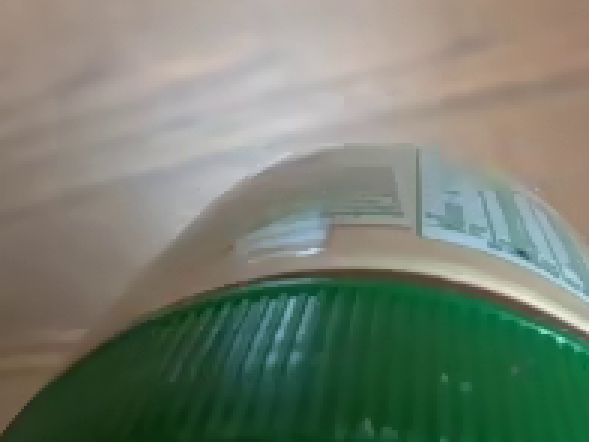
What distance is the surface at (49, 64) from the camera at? It's roughly 0.444 m from the lens.
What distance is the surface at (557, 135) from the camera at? It's roughly 0.491 m from the lens.
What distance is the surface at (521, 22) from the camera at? It's roughly 0.489 m from the lens.
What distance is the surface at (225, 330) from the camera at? It's roughly 0.068 m from the lens.
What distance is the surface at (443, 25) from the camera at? It's roughly 0.481 m from the lens.
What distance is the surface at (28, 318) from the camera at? It's roughly 0.439 m from the lens.
